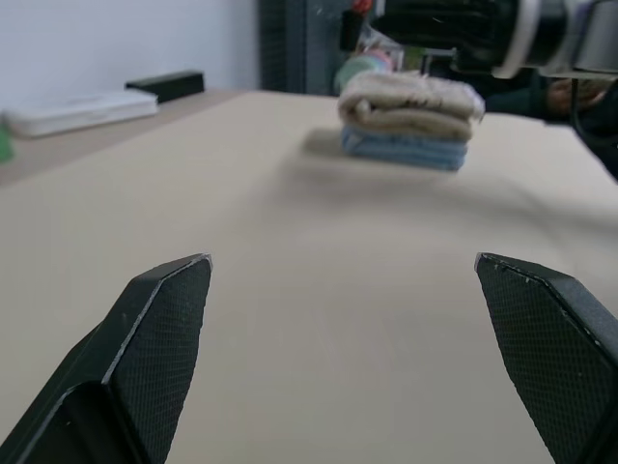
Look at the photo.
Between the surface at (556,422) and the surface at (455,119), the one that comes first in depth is the surface at (556,422).
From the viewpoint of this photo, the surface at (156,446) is 2.6 in away.
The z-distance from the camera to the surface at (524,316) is 3.1 in.
